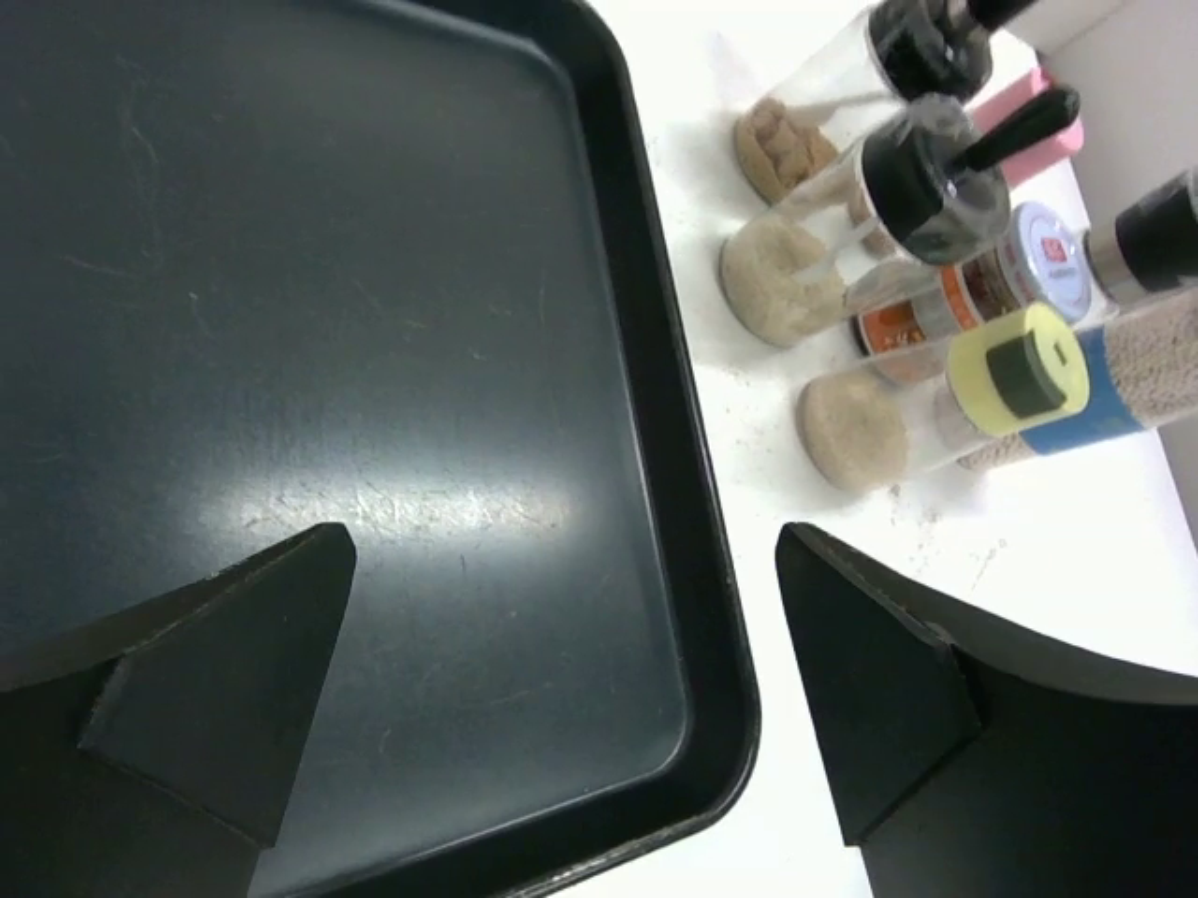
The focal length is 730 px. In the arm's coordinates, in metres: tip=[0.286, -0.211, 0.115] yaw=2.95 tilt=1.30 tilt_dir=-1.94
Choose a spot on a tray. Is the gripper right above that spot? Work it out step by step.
Tray: pixel (334, 253)
Where the gripper would land: (398, 609)
Gap right in the image ~ -0.035 m
Gap up in the image ~ 0.117 m
Image right, in the arm's axes = (cos(yaw), sin(yaw)) = (cos(2.95), sin(2.95)) = (-0.982, 0.190)
Image up, in the arm's axes = (-sin(yaw), cos(yaw)) = (-0.190, -0.982)
Move = gap right * image right + gap up * image up = -0.035 * (-0.982, 0.190) + 0.117 * (-0.190, -0.982) = (0.012, -0.122) m
New position = tip + move = (0.286, -0.211) + (0.012, -0.122) = (0.298, -0.333) m
Length of the move = sqrt(0.012**2 + (-0.122)**2) = 0.123 m
Lined up (within 0.02 m)? 0.123 >= 0.02, so no
